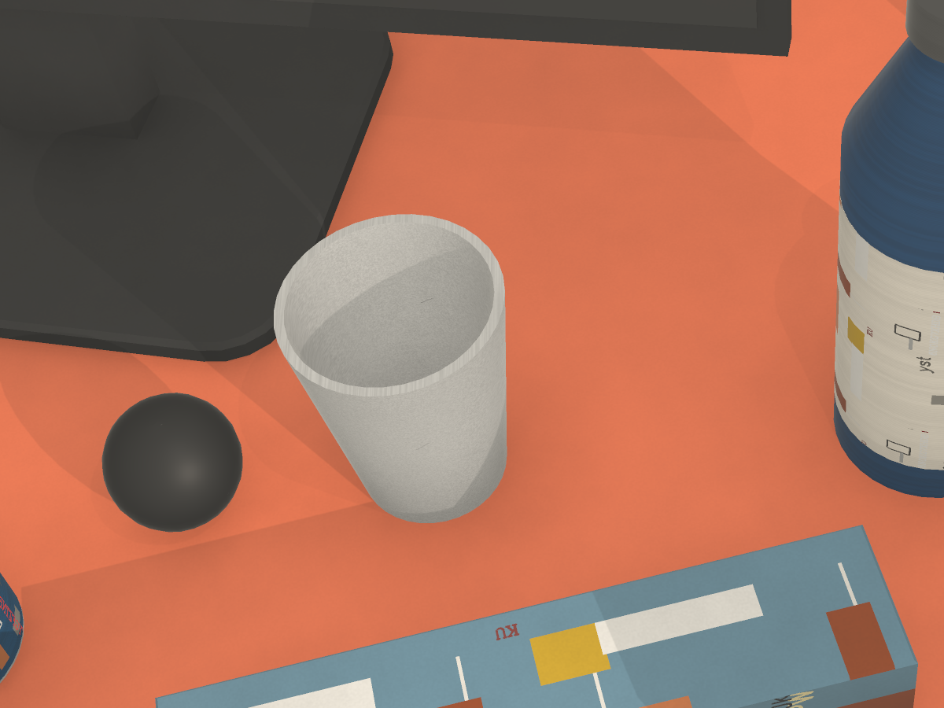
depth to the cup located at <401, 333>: 21.2 inches
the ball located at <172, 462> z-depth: 20.4 inches
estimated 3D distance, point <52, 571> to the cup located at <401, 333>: 5.2 inches
